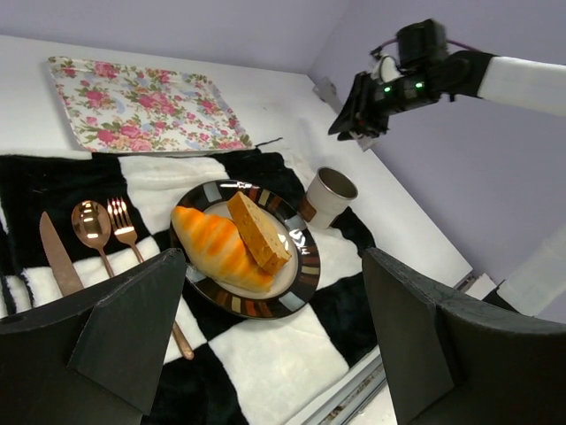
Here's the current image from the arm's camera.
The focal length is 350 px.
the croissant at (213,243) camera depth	40.4 centimeters
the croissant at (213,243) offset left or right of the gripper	Left: 7.7 centimeters
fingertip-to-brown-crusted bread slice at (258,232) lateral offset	Left: 2.6 centimeters
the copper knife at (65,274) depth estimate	34.5 centimeters
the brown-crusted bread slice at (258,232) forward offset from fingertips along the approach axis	17.0 centimeters
